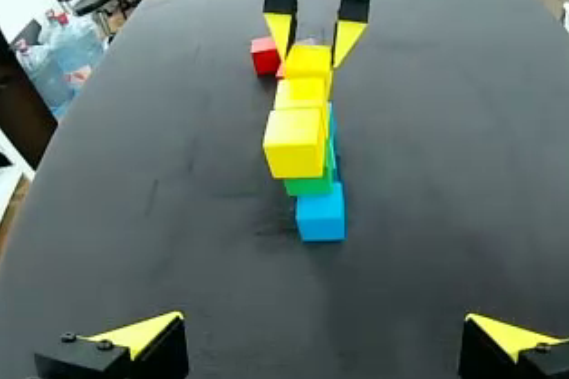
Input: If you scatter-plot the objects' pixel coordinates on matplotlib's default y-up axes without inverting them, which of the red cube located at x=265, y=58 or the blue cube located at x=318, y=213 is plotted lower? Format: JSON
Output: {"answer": "the red cube"}
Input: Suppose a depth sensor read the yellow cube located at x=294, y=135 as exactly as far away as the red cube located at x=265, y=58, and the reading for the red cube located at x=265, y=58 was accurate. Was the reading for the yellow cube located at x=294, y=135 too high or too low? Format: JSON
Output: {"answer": "too high"}
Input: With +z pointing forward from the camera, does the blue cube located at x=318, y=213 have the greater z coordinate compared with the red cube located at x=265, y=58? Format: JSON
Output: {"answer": "no"}
